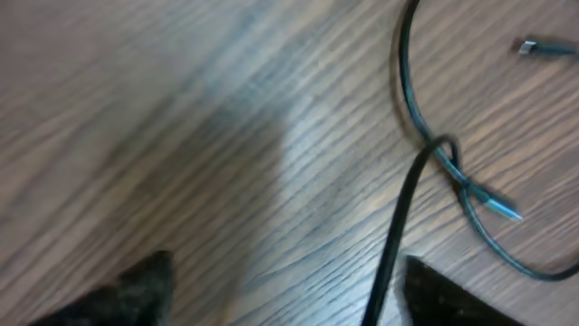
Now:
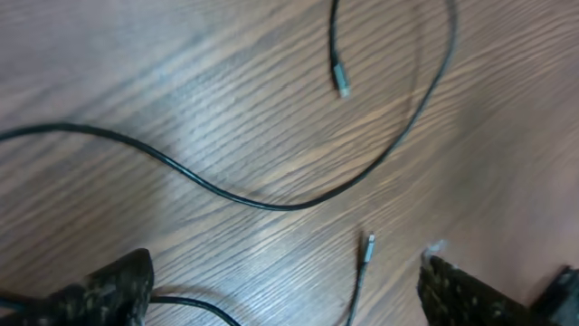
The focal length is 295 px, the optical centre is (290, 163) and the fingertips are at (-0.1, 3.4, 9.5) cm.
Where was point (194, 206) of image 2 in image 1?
[276, 255]
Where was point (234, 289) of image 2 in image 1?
out of view
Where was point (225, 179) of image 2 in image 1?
[313, 214]
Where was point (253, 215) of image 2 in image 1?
[357, 257]
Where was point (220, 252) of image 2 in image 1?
[317, 310]
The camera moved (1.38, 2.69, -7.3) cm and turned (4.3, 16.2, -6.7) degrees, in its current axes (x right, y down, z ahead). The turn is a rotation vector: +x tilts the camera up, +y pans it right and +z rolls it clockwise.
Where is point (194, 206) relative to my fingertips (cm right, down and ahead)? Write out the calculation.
Same point in image 1: (276, 255)
Lens distortion: small
With the camera's turn undone = (276, 255) rotated by (-4.3, -16.2, 6.7) degrees = (174, 279)
Parallax in y = 279 - 206 = 73 px
Pixels from centre = 279 - 163 = 116 px
Depth = (focal length · move down - pixels from centre · move ahead) / parallax = (295 · 2.69 - 116 · (-7.3)) / 73 = (793.55 - (-846.8)) / 73 = 1640.35 / 73 = 22.5 cm
Right of the camera = (x - centre x) · depth / focal length = (194 - 290) · 22.5 / 295 = -7.3 cm
Down from the camera = (y - centre y) · depth / focal length = (206 - 163) · 22.5 / 295 = 3.3 cm
From the fingertips = (right, down, depth) - fingertips = (-7.3, 3.3, 22.5) - (-0.1, 3.4, 9.5) = (-7.2, -0.1, 13.0) cm
Between the fingers? no
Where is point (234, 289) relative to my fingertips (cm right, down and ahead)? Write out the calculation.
Same point in image 1: out of view, so can't triangulate
Depth ≈ 24.2 cm
Right of the camera = (x - centre x) · depth / focal length = (234 - 290) · 24.2 / 295 = -4.6 cm
Down from the camera = (y - centre y) · depth / focal length = (289 - 163) · 24.2 / 295 = 10.3 cm
From the fingertips = (right, down, depth) - fingertips = (-4.6, 10.3, 24.2) - (-0.1, 3.4, 9.5) = (-4.5, 6.9, 14.7) cm
Between the fingers? no
